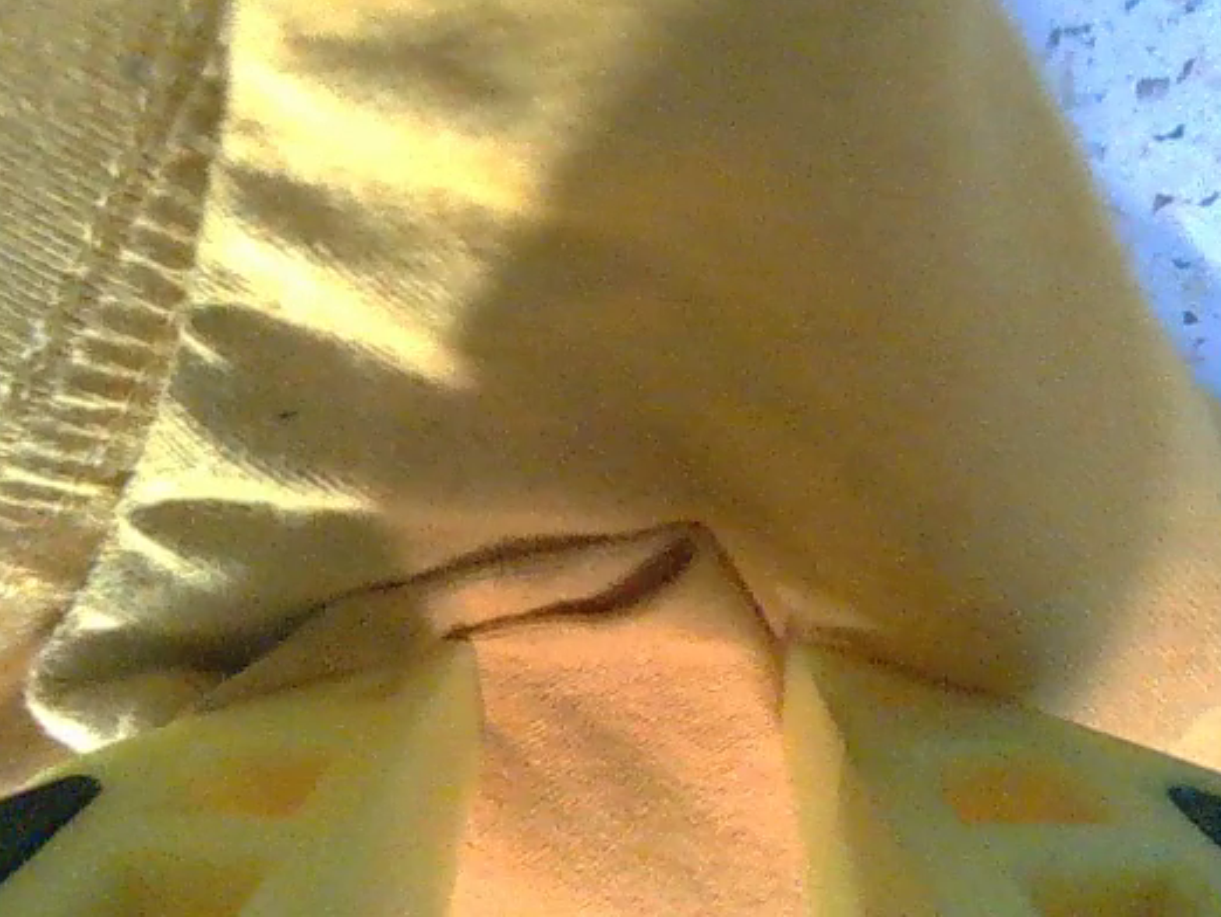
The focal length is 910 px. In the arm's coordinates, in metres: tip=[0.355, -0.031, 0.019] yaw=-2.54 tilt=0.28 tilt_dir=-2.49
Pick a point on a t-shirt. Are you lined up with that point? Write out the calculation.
T-shirt: at (803, 263)
Where the gripper would land: (608, 637)
Error right in the image ≈ 0.019 m
Error up in the image ≈ 0.043 m
Image right, in the arm's axes = (cos(yaw), sin(yaw)) = (cos(-2.54), sin(-2.54)) = (-0.824, -0.566)
Image up, in the arm's axes = (-sin(yaw), cos(yaw)) = (0.566, -0.824)
Move = error right * image right + error up * image up = 0.019 * (-0.824, -0.566) + 0.043 * (0.566, -0.824) = (0.009, -0.046) m
Target = tip + move = (0.355, -0.031) + (0.009, -0.046) = (0.364, -0.077) m
Distance to move = sqrt(0.009^2 + (-0.046)^2) = 0.047 m
Lined up (within 0.02 m)? 0.047 >= 0.02, so no
